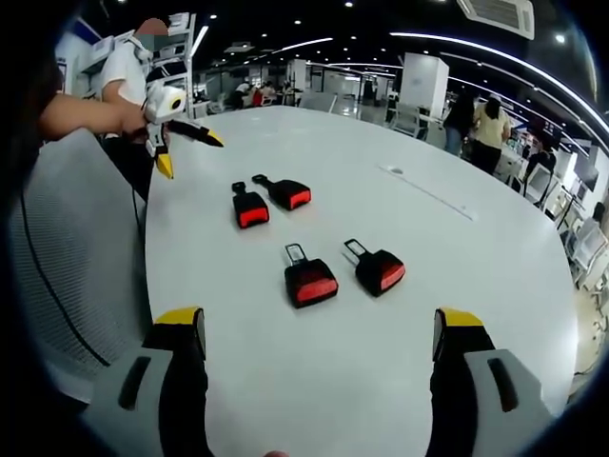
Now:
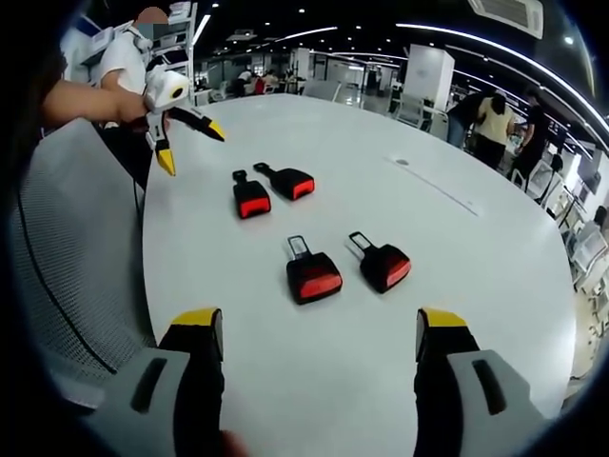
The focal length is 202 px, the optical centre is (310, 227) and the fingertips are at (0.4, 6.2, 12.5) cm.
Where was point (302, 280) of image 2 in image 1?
[300, 285]
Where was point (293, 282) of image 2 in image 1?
[291, 287]
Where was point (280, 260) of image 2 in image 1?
[278, 267]
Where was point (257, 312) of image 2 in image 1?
[256, 316]
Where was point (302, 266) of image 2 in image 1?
[299, 271]
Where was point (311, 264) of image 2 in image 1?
[308, 269]
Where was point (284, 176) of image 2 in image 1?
[281, 187]
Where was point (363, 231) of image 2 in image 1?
[358, 238]
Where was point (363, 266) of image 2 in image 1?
[359, 271]
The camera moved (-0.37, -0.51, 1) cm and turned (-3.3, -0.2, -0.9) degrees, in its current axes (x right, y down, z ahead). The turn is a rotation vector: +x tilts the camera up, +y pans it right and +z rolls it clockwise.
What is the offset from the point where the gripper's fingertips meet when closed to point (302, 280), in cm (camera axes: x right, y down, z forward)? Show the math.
Match in image 1: (300, 285)
Lens distortion: small
With the camera's turn undone = (300, 285) rotated by (3.3, 0.2, 0.9) degrees = (300, 272)
Shift in y = 272 - 280 = -8 px, too small to triangulate
Depth ~ 19.7 cm
Right of the camera = (x - centre x) * depth / focal length = (302 - 310) * 19.7 / 202 = -0.8 cm
Down from the camera = (y - centre y) * depth / focal length = (280 - 227) * 19.7 / 202 = 5.2 cm
From the fingertips = (right, down, depth) - fingertips = (-0.8, 5.2, 19.7) - (0.4, 6.2, 12.5) = (-1.2, -1.0, 7.2) cm
Between the fingers? no
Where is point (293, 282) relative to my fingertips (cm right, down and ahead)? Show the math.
Match in image 1: (291, 287)
Lens distortion: small
With the camera's turn undone = (291, 287) rotated by (3.3, 0.2, 0.9) degrees = (291, 274)
Shift in y = 274 - 282 = -8 px, too small to triangulate
Depth ~ 20.1 cm
Right of the camera ~ -1.8 cm
Down from the camera ~ 5.6 cm
From the fingertips = (right, down, depth) - fingertips = (-1.8, 5.6, 20.1) - (0.4, 6.2, 12.5) = (-2.2, -0.6, 7.6) cm
Between the fingers? no
